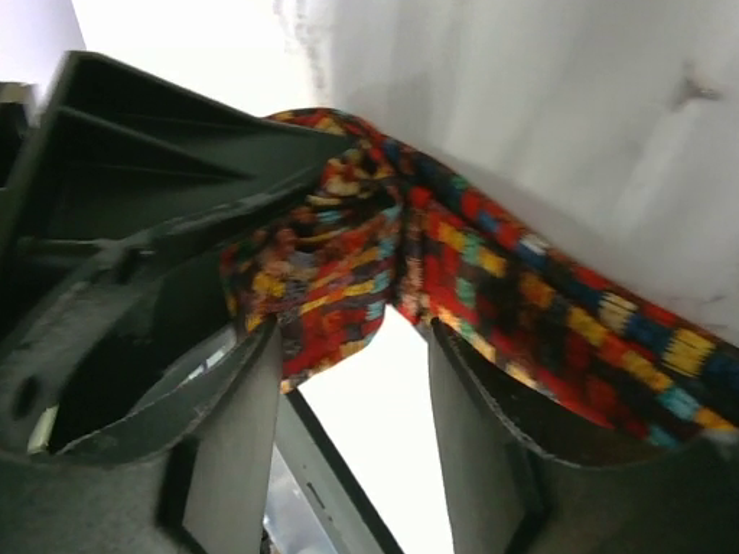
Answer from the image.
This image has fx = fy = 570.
1. From the camera's point of view, is the spot at (264, 295) or the spot at (217, 501) farther away?
The spot at (264, 295)
2. Which has the larger distance to the camera, the spot at (354, 520) or the spot at (171, 32)?
The spot at (354, 520)
3. Checking: how far is the spot at (160, 358) from my camera right now, in cm? A rough figure will do.
~16 centimetres
